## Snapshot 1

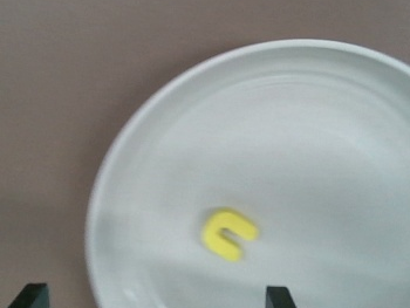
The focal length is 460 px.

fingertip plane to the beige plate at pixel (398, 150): 65mm
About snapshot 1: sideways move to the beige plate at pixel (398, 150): right 114mm
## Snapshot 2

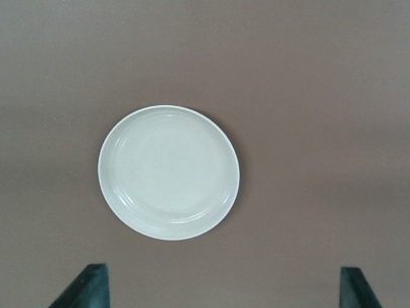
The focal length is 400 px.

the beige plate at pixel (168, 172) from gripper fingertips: 424mm
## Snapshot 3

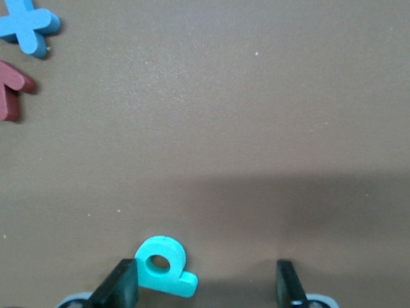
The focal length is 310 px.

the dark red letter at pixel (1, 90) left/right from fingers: left 98mm
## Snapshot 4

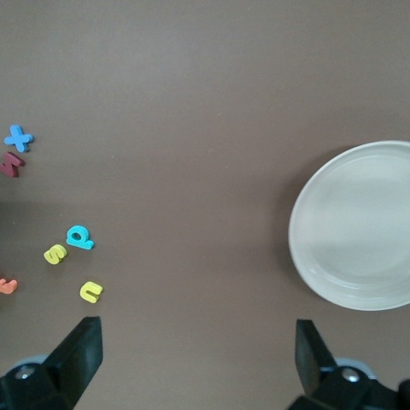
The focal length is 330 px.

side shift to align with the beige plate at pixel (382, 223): right 197mm
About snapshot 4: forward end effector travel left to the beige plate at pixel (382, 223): 220mm
